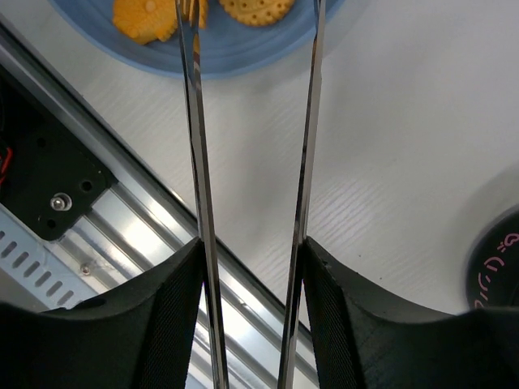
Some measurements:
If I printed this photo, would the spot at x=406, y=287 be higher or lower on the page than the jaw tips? The spot at x=406, y=287 is lower in the photo.
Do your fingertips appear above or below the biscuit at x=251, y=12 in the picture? In the picture, the fingertips are below the biscuit at x=251, y=12.
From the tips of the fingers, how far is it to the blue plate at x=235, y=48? The blue plate at x=235, y=48 is located 4.6 inches from the end effector's fingertips.
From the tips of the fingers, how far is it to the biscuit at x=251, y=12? The biscuit at x=251, y=12 is located 5.0 inches from the end effector's fingertips.
